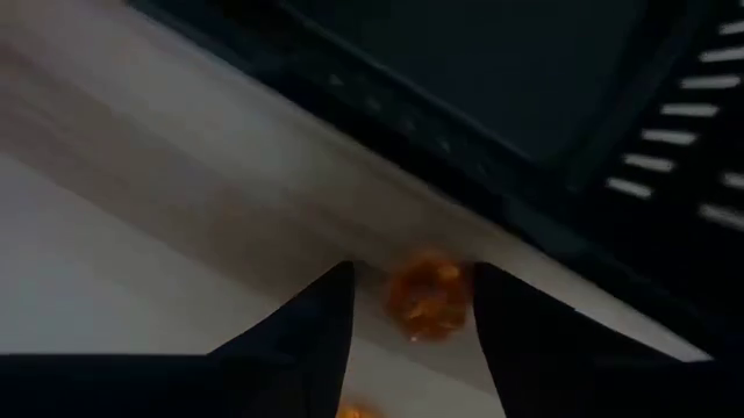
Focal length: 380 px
| left or right from the gripper to the black basket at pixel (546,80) | right |
| distance from fingertips to the orange trinket | 0.8 centimetres |
| jaw tips to the black basket forward along the tool axis | 0.7 centimetres |
| wrist-cam vertical offset from the gripper axis to the black basket | up 5.3 centimetres |
